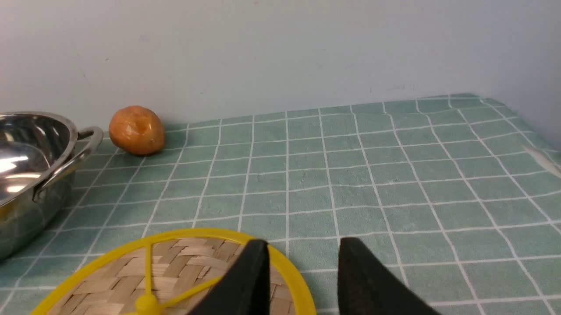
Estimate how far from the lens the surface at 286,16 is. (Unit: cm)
44.7 cm

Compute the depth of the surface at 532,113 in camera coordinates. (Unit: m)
0.529 m

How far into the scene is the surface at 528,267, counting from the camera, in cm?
27.6 cm

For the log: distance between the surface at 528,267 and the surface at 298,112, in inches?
12.2 in

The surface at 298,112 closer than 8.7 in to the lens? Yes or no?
no

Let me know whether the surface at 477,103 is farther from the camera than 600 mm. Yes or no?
no

